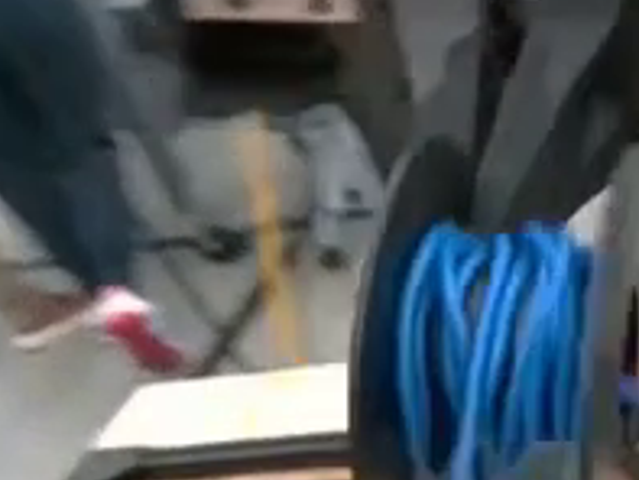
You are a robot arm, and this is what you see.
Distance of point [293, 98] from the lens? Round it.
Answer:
0.27 m.
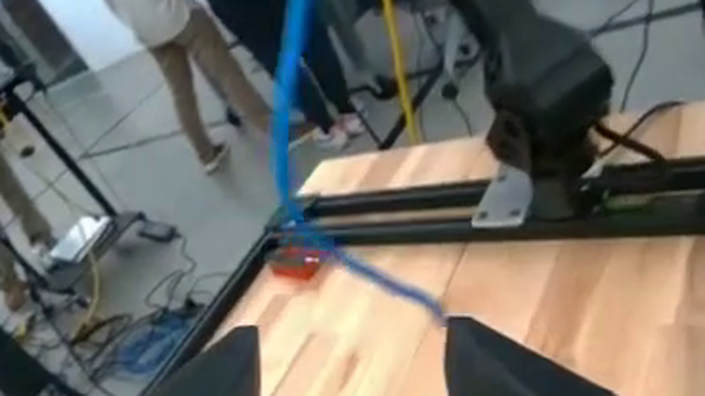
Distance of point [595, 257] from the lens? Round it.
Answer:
0.52 m.
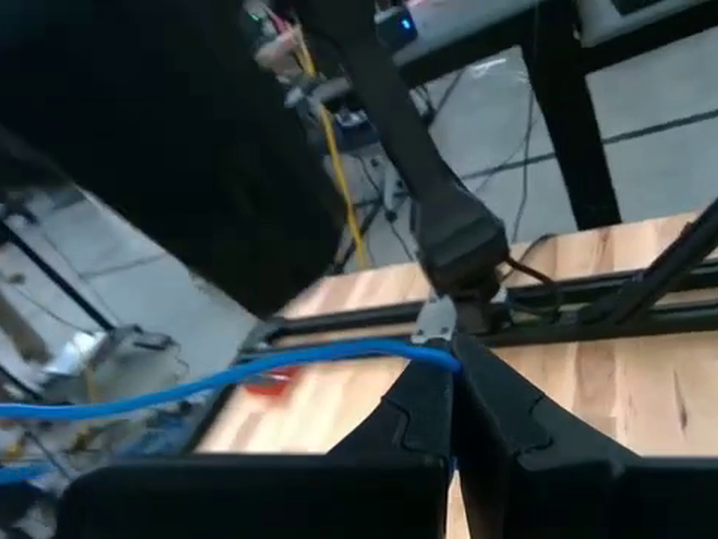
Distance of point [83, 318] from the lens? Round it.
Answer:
3.13 m.
